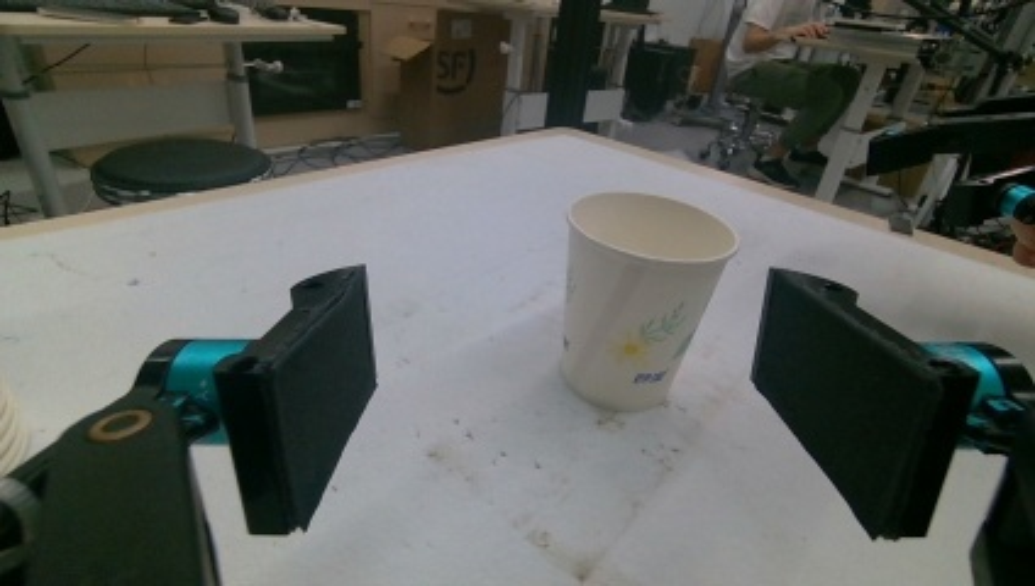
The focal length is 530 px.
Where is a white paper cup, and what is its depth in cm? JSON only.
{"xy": [640, 306], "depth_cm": 20.4}
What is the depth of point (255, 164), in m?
1.09
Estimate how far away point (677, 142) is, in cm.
342.9
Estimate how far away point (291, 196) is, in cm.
40.8
